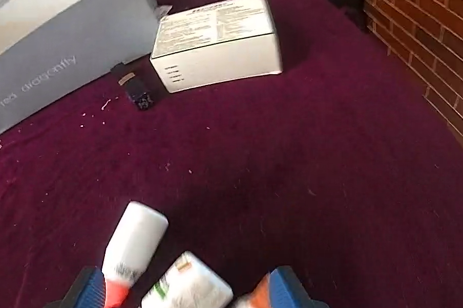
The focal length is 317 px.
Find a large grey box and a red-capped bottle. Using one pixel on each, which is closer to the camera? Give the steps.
Large grey box: pixel (38, 51), depth ≈ 26.2 cm
Red-capped bottle: pixel (131, 249), depth ≈ 18.3 cm
Comparison: 18.3 < 26.2
Closer to the camera: red-capped bottle
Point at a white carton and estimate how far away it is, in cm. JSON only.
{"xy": [216, 42], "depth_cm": 22.2}
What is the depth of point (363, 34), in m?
0.22
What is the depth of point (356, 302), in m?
0.14
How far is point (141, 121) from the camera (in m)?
0.27
